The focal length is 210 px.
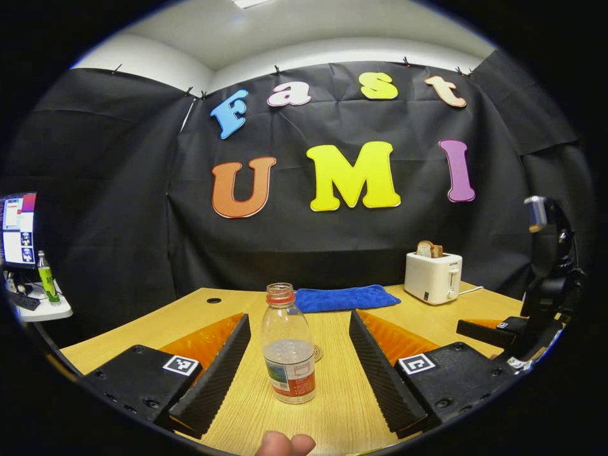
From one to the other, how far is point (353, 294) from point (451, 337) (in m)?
0.35

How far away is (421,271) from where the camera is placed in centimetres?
52.9

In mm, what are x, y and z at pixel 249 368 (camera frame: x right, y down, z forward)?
(-97, 279, 265)

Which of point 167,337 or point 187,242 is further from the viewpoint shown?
point 187,242

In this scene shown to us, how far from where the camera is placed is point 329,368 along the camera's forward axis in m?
0.27

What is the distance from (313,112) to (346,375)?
102.0cm

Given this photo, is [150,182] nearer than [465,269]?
No

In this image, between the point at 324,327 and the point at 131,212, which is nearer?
the point at 324,327

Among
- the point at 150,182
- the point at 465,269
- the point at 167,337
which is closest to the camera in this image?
the point at 167,337

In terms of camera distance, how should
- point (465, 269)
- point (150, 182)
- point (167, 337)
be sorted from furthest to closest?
point (150, 182) → point (465, 269) → point (167, 337)

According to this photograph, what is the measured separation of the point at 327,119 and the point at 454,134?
2.081 feet

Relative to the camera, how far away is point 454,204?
26.84 inches

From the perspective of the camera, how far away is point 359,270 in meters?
0.73

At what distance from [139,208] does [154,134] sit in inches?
18.48

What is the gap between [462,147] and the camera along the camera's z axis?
0.65 m

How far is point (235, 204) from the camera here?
0.78 meters

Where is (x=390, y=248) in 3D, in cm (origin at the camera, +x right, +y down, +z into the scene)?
(33.0, 8.8, 71.9)

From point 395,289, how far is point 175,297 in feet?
3.17

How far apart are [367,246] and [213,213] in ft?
2.09

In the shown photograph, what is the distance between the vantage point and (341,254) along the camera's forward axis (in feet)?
2.41

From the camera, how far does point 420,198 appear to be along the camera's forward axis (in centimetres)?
71.1

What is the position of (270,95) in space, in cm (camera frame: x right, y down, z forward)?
(-17.0, -77.4, 81.9)

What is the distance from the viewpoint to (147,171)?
72.9cm
